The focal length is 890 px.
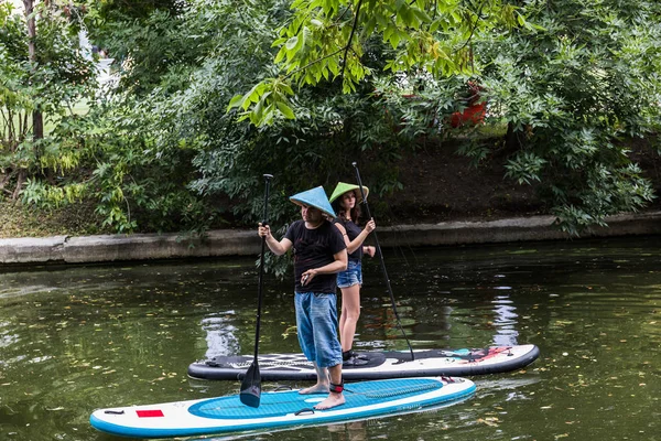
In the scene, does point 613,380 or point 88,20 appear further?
point 88,20

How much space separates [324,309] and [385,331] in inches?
125

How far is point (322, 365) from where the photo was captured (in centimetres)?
710

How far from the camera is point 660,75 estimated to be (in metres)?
12.7

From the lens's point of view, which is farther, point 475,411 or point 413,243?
point 413,243

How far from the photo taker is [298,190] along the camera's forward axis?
1312 centimetres

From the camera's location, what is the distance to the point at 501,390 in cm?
745

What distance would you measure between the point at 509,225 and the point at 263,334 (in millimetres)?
7640

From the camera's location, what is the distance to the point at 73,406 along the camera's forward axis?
7.52 meters

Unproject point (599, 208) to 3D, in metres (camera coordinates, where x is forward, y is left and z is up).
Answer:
(13.16, -3.98, 0.17)

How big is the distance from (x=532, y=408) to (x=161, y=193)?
36.2 feet

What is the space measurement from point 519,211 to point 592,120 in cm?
472

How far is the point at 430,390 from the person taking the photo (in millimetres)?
7320

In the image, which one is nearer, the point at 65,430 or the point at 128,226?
the point at 65,430

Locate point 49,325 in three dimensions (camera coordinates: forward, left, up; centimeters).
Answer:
(1098, 347, -130)

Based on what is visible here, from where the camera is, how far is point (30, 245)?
16.1m

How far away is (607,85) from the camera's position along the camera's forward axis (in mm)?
12547

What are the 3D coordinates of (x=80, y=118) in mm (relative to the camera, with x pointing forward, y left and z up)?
(17281, 4840, 1977)

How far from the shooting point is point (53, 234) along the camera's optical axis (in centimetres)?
1697

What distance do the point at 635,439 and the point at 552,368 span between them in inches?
75.0

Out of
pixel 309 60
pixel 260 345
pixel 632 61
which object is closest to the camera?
pixel 309 60

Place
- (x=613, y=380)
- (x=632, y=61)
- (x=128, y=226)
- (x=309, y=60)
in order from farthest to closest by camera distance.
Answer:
(x=128, y=226)
(x=632, y=61)
(x=613, y=380)
(x=309, y=60)

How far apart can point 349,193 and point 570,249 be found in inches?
330
